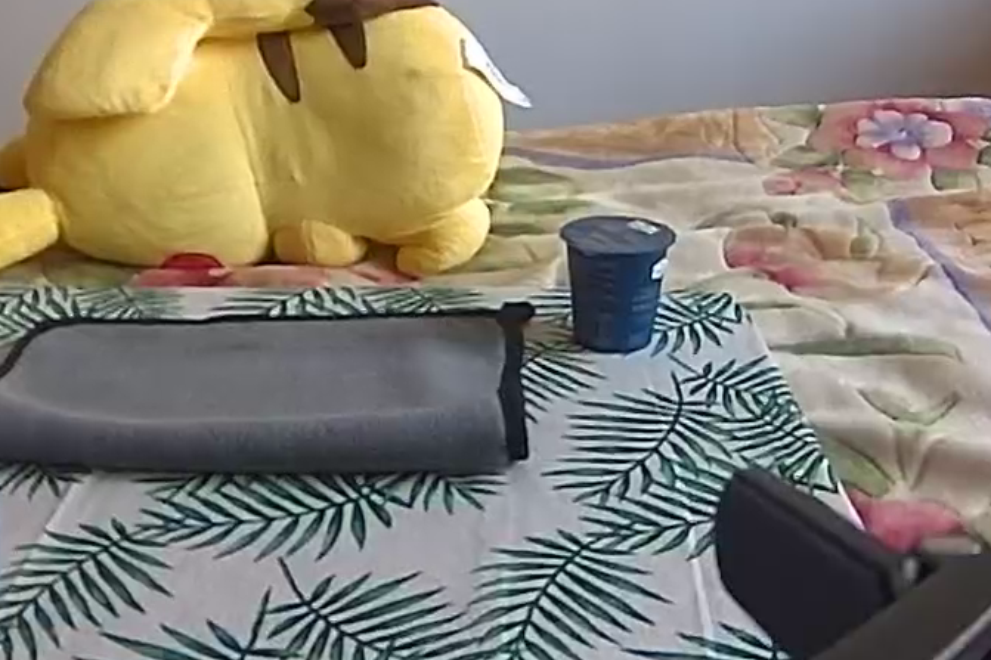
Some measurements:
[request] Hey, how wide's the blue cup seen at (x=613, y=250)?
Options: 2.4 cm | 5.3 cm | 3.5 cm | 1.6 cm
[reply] 5.3 cm
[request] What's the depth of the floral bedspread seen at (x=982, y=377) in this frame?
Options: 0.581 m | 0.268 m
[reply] 0.581 m
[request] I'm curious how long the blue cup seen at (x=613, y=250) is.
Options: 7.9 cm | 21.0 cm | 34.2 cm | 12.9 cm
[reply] 7.9 cm
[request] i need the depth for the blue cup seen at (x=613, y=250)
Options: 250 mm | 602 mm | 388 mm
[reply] 602 mm
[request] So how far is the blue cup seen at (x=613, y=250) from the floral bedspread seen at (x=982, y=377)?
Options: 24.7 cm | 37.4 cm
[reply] 24.7 cm
